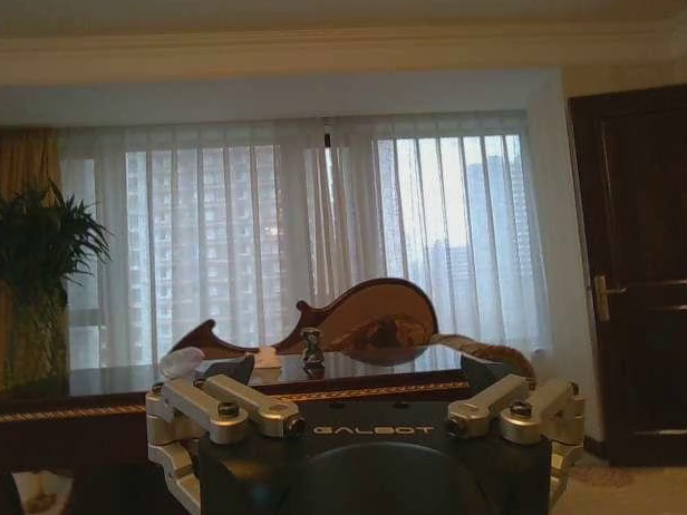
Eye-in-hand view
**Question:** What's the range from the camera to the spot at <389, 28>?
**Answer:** About 2.36 m.

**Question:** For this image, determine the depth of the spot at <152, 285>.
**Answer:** About 3.07 m.

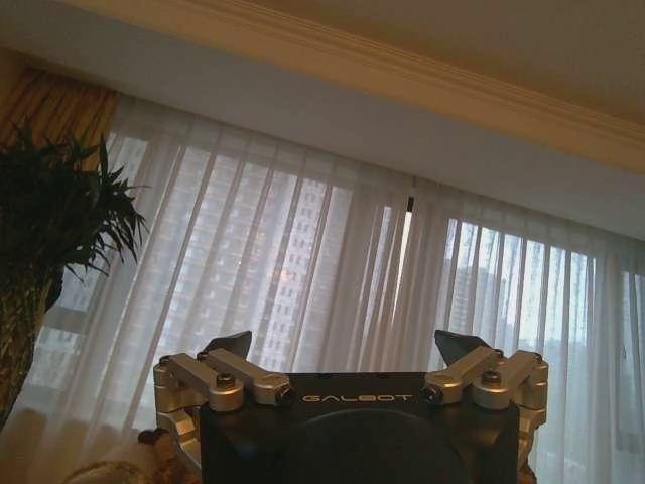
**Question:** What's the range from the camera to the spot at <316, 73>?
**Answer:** About 1.71 m.

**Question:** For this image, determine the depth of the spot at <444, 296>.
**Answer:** About 2.55 m.

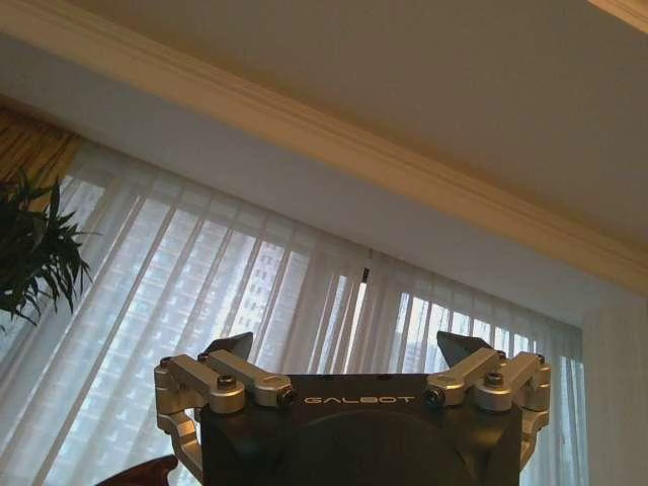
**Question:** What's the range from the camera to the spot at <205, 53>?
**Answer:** About 1.74 m.

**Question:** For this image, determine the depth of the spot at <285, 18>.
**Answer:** About 1.49 m.

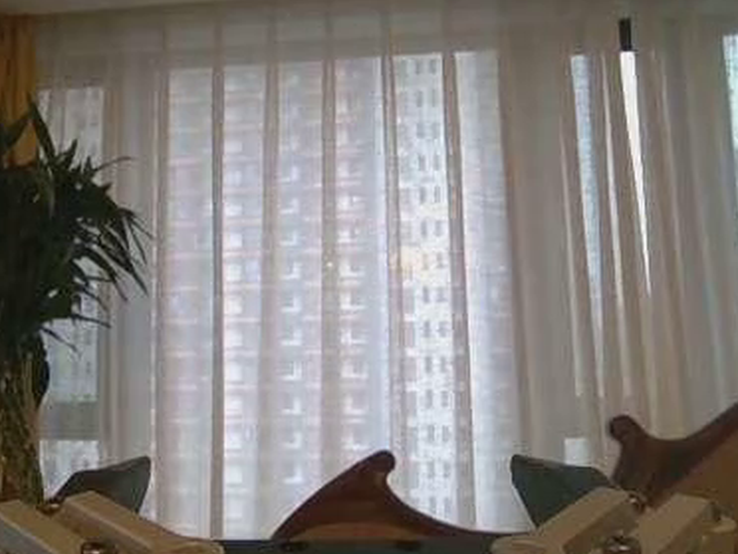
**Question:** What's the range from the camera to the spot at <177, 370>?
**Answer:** About 2.43 m.

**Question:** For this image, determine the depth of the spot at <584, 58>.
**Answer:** About 2.54 m.

